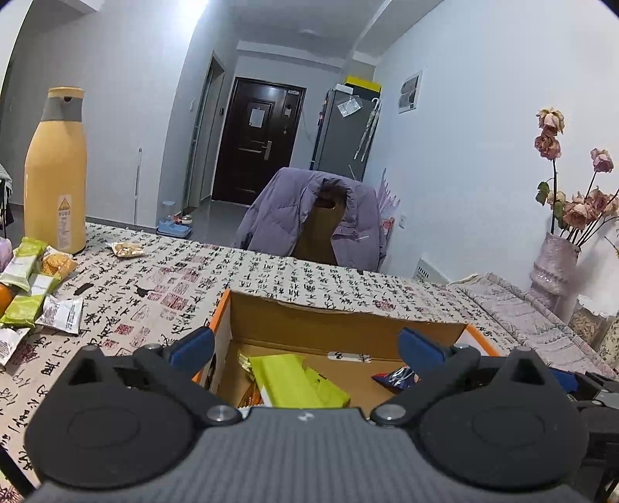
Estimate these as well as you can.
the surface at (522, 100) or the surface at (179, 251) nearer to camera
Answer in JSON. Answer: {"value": "surface at (179, 251)"}
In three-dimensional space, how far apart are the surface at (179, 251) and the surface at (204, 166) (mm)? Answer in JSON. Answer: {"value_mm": 3692}
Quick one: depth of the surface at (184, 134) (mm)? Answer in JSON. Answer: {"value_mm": 2713}
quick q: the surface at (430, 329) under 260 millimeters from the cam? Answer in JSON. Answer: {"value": false}
